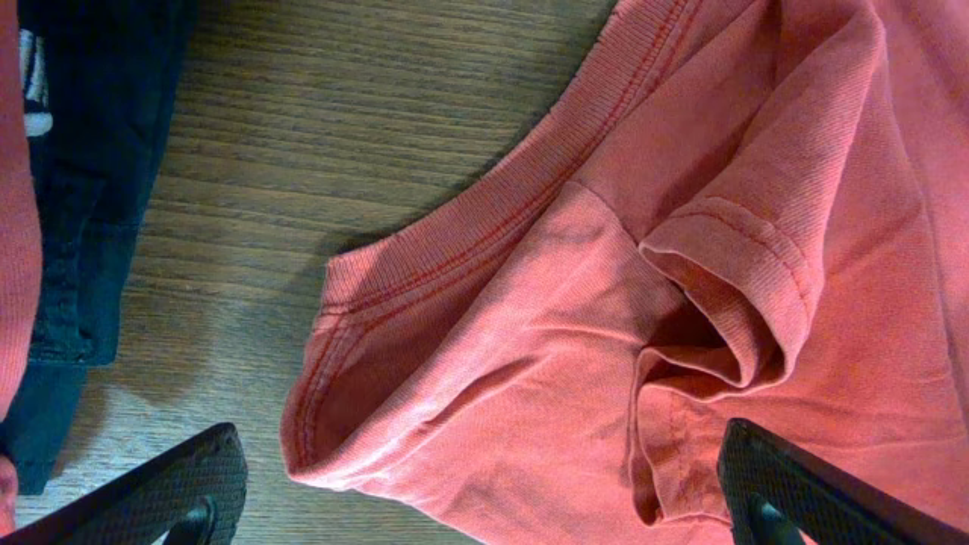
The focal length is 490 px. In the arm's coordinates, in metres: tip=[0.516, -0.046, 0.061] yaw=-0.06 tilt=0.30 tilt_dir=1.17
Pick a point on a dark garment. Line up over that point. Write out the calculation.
Dark garment: pixel (115, 40)
Spot straight below the gripper: (465, 360)
Error right in the picture ≈ -0.081 m
Error up in the picture ≈ 0.082 m
Picture right, in the arm's axes = (cos(yaw), sin(yaw)) = (cos(-0.06), sin(-0.06)) = (0.998, -0.060)
Picture up, in the arm's axes = (-sin(yaw), cos(yaw)) = (0.060, 0.998)
Move = error right * picture right + error up * picture up = -0.081 * (0.998, -0.060) + 0.082 * (0.060, 0.998) = (-0.076, 0.087) m
Goal = tip + move = (0.516, -0.046) + (-0.076, 0.087) = (0.440, 0.041) m
Distance to move = sqrt((-0.076)^2 + 0.087^2) = 0.116 m
Lined up already (within 0.02 m)? 0.116 >= 0.02, so no
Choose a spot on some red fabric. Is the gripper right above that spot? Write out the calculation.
Red fabric: pixel (691, 271)
Spot straight below the gripper: (465, 360)
Error right in the picture ≈ 0.060 m
Error up in the picture ≈ 0.028 m
Picture right, in the arm's axes = (cos(yaw), sin(yaw)) = (cos(-0.06), sin(-0.06)) = (0.998, -0.060)
Picture up, in the arm's axes = (-sin(yaw), cos(yaw)) = (0.060, 0.998)
Move = error right * picture right + error up * picture up = 0.060 * (0.998, -0.060) + 0.028 * (0.060, 0.998) = (0.062, 0.024) m
Goal = tip + move = (0.516, -0.046) + (0.062, 0.024) = (0.578, -0.022) m
Distance to move = sqrt(0.062^2 + 0.024^2) = 0.066 m
Lined up (within 0.02 m)? 0.066 >= 0.02, so no
